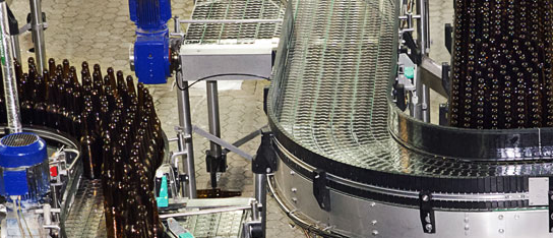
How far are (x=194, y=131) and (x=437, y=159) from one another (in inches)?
136

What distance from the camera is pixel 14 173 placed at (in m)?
9.03

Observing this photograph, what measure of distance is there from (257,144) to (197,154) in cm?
59

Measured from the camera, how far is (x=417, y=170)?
988cm

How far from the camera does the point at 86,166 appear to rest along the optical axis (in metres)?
10.0

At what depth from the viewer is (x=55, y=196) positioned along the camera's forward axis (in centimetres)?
939

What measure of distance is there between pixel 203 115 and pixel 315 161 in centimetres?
530

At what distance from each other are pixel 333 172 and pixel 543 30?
272 cm

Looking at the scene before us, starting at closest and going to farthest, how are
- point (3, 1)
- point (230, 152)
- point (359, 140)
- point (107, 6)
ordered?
point (3, 1) → point (359, 140) → point (230, 152) → point (107, 6)

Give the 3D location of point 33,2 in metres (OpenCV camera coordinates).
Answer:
(-2.49, -1.19, 15.18)

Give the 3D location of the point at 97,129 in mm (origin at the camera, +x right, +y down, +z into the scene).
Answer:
(-1221, 72, 10092)

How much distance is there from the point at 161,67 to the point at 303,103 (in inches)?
55.6

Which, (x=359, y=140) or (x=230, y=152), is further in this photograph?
(x=230, y=152)

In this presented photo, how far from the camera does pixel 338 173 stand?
9.83 metres

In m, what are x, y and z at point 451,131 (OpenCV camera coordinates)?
(1.18, 0.09, 9.90)

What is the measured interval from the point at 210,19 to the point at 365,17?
132 cm

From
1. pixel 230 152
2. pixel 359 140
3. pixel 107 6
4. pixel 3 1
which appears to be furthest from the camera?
pixel 107 6

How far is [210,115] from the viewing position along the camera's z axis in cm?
1363

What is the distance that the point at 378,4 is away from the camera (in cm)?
1269

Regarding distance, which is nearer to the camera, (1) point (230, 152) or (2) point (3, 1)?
(2) point (3, 1)

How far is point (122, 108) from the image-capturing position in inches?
406

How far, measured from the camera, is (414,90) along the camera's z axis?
38.0ft

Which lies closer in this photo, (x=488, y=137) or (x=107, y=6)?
(x=488, y=137)
